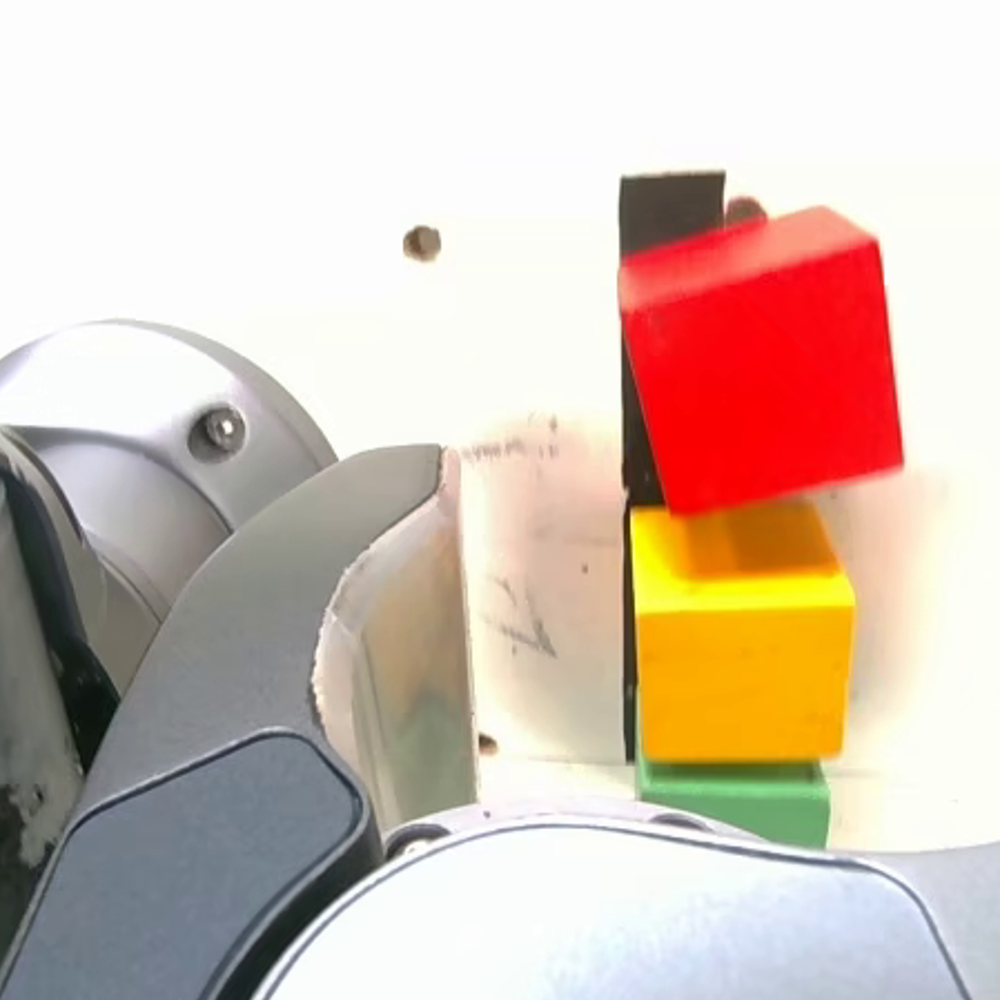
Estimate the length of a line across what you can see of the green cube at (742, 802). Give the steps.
True size ≈ 3.9 cm
Edge pixels: (643, 798), (830, 806)
Apparent size = √((830 - 643)² + (806 - 798)²) = 187 px
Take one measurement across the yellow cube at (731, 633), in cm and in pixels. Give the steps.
True size ≈ 4.0 cm
Edge pixels: (637, 638), (850, 628)
Apparent size = √((850 - 637)² + (638 - 628)²) = 213 px
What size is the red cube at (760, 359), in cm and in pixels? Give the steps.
True size ≈ 4.0 cm
Edge pixels: (638, 387), (888, 332)
Apparent size = √((888 - 638)² + (387 - 332)²) = 256 px
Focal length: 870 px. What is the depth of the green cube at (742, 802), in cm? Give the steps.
Depth = focal length × true size / apparent size = 870 × 3.9 / 187 = 18.1 cm
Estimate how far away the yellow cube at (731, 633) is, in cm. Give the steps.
Depth = focal length × true size / apparent size = 870 × 4.0 / 213 = 16.3 cm
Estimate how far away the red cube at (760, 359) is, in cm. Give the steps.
Depth = focal length × true size / apparent size = 870 × 4.0 / 256 = 13.6 cm
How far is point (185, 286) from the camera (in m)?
0.19
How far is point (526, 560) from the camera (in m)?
0.21
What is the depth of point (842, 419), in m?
0.14
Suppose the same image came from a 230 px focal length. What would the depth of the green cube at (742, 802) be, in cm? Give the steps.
Depth = focal length × true size / apparent size = 230 × 3.9 / 187 = 4.8 cm
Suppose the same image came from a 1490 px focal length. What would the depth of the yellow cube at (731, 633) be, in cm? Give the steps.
Depth = focal length × true size / apparent size = 1490 × 4.0 / 213 = 28.0 cm
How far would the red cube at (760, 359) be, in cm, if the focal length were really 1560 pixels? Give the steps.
Depth = focal length × true size / apparent size = 1560 × 4.0 / 256 = 24.4 cm
